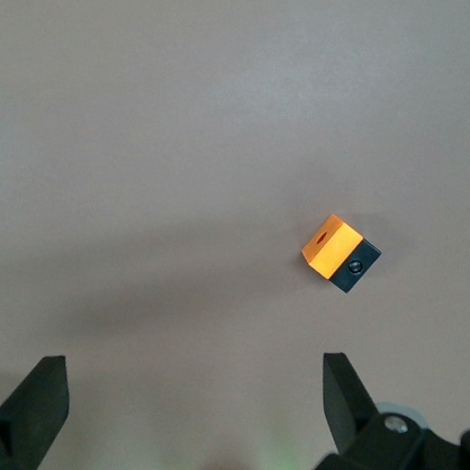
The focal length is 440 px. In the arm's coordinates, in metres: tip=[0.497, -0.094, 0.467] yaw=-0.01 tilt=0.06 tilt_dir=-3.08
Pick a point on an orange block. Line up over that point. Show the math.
Orange block: at (335, 240)
Where the gripper would land: (234, 204)
Gap right in the picture ≈ 0.131 m
Gap up in the picture ≈ -0.039 m
Picture right, in the arm's axes = (cos(yaw), sin(yaw)) = (cos(-0.01), sin(-0.01)) = (1.000, -0.010)
Picture up, in the arm's axes = (-sin(yaw), cos(yaw)) = (0.010, 1.000)
Move = gap right · picture right + gap up · picture up = 0.131 · (1.000, -0.010) + (-0.039) · (0.010, 1.000) = (0.131, -0.040) m
Target = tip + move = (0.497, -0.094) + (0.131, -0.040) = (0.628, -0.134) m
Length of the move = √(0.131² + (-0.040)²) = 0.137 m
Lined up before moving (within 0.02 m)? 0.137 ≥ 0.02, so no
